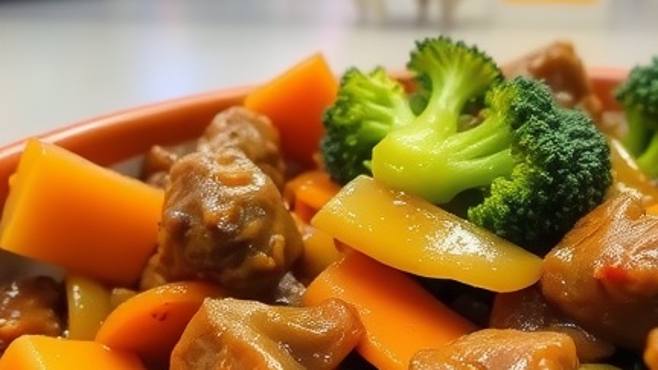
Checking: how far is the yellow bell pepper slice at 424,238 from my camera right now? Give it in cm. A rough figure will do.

25 centimeters

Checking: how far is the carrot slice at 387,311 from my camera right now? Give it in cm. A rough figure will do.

25 centimeters

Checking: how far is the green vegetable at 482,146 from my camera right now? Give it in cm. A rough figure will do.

27 centimeters

